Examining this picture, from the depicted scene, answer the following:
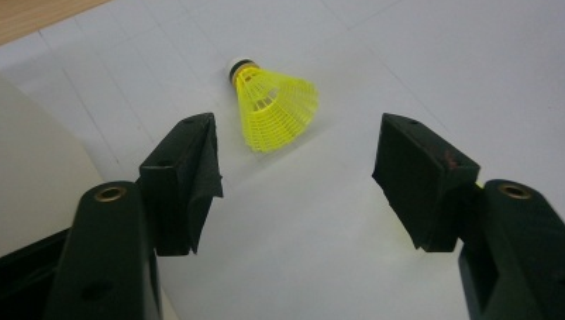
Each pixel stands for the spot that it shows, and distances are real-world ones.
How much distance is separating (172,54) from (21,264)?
24.4 cm

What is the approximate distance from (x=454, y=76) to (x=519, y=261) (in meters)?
0.280

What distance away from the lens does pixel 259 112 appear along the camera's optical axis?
0.817 ft

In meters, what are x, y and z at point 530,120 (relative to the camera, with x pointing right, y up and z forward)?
(0.227, 0.036, 0.276)

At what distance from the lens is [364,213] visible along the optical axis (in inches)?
9.29

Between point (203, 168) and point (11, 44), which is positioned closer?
point (203, 168)

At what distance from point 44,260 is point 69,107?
0.228 m

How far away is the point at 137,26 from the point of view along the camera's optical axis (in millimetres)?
281

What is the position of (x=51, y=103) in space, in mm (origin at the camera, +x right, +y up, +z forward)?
(-189, 46, 249)

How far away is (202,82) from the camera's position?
0.873 feet

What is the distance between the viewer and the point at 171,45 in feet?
0.908

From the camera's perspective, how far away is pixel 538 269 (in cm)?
5.3

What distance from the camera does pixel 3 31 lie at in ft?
0.907

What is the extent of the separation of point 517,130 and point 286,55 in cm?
21.9

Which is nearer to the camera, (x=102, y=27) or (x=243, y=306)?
(x=243, y=306)

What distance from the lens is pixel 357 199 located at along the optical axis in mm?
239

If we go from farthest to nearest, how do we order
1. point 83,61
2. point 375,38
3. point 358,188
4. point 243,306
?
point 375,38 > point 83,61 > point 358,188 > point 243,306
